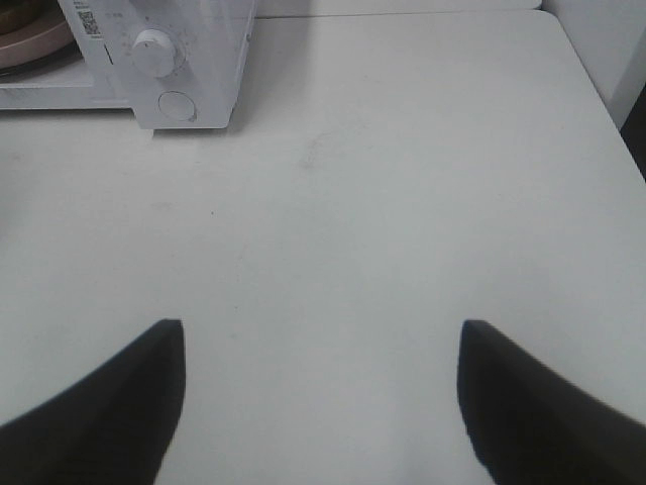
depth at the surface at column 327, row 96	56.8 cm
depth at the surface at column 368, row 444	33.1 cm
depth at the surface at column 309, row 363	36.8 cm
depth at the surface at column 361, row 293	40.2 cm
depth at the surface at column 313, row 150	51.3 cm
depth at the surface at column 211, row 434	34.0 cm
